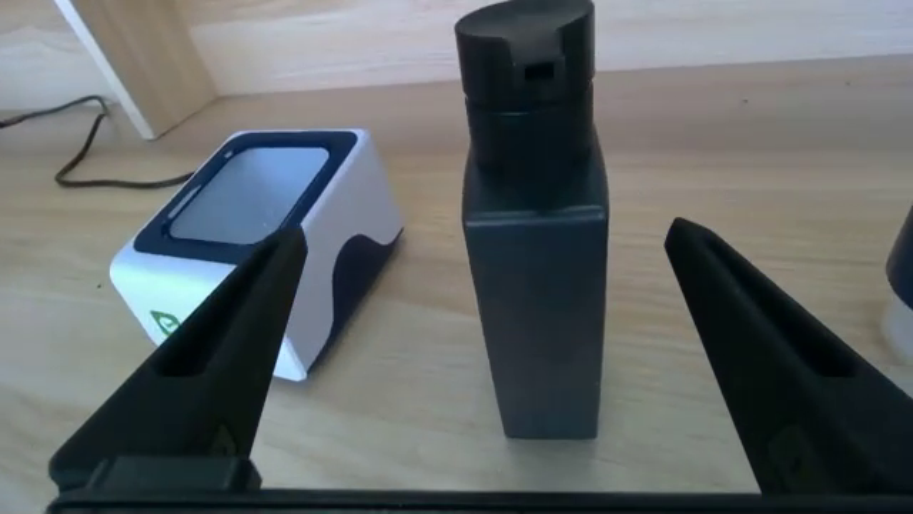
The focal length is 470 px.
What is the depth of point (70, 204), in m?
0.406
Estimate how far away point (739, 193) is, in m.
0.256
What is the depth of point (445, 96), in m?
0.422
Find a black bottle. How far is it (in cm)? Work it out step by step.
Pixel: (534, 186)
Opposite edges: (462, 222), (608, 217)
Size in pixels = √((608 - 462)² + (222 - 217)²) = 146 px
Real size ≈ 3.0 cm
Distance from the camera = focal length · real size / size in pixels = 470 · 3.0 / 146 = 9.7 cm
